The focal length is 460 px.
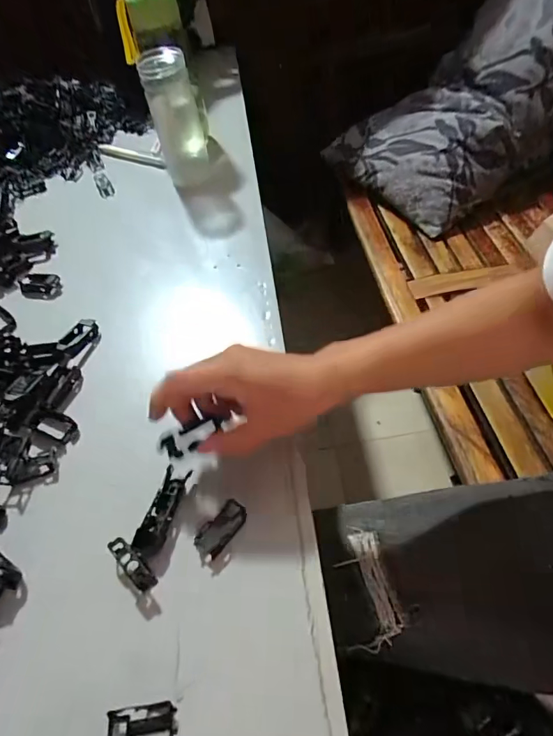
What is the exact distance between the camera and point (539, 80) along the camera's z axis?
871mm

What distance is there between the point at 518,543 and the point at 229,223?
18.30 inches

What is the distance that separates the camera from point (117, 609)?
0.310 meters

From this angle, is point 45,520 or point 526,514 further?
point 526,514

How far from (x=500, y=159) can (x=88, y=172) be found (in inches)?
29.96

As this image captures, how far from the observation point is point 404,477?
0.856 meters

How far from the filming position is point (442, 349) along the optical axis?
0.334 meters

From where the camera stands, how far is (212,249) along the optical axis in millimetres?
547

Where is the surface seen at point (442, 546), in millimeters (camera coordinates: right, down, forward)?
(143, 155, 399)

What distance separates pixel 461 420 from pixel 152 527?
1.534 ft

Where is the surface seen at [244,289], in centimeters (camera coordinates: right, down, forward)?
(-3.5, -8.6, 50.4)

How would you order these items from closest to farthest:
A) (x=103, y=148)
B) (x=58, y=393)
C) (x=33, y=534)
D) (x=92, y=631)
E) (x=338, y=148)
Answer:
(x=92, y=631) < (x=33, y=534) < (x=58, y=393) < (x=103, y=148) < (x=338, y=148)

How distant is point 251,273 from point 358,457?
471 mm

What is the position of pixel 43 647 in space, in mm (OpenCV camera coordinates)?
(-152, 182, 301)

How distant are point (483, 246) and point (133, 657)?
0.877 meters

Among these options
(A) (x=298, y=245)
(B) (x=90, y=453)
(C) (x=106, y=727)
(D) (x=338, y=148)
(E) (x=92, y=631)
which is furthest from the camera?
(A) (x=298, y=245)

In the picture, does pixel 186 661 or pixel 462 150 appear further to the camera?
pixel 462 150

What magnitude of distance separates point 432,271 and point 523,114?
0.366 metres

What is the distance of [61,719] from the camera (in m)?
0.272

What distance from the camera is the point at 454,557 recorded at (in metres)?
0.395

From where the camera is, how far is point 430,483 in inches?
33.62

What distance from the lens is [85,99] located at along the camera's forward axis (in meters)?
0.799

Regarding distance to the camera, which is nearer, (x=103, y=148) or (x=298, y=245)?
(x=103, y=148)
